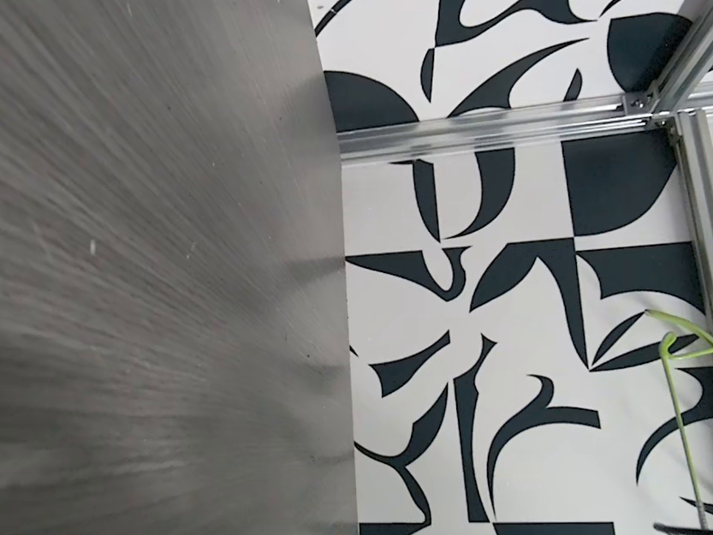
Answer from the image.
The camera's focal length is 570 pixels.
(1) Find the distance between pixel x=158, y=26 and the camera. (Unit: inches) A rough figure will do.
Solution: 6 inches
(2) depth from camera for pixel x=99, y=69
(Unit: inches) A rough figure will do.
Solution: 5 inches
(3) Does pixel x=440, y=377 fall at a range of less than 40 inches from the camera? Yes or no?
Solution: Yes
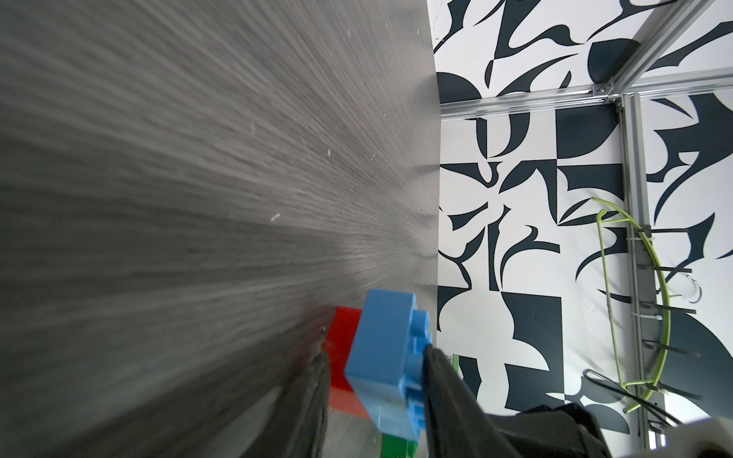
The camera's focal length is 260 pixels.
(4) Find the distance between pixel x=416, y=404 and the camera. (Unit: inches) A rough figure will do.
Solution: 4 inches
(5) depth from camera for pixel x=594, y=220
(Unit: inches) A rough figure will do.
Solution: 24 inches
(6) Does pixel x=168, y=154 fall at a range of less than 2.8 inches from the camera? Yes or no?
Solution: Yes
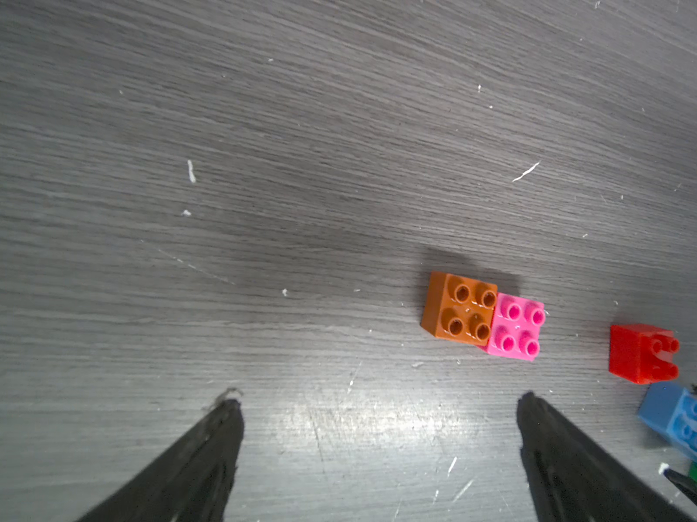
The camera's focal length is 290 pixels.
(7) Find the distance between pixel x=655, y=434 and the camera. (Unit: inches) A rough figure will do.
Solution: 8 inches
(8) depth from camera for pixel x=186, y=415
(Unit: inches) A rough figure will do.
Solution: 6 inches
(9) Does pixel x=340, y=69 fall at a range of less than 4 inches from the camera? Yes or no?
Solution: No
